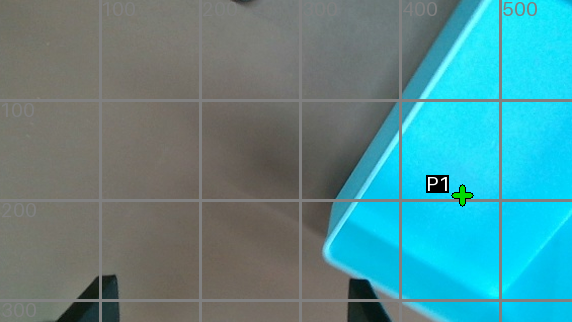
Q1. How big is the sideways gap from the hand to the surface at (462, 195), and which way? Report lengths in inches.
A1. Right by 9.0 inches

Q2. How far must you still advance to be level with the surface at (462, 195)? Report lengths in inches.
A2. 10.0 inches

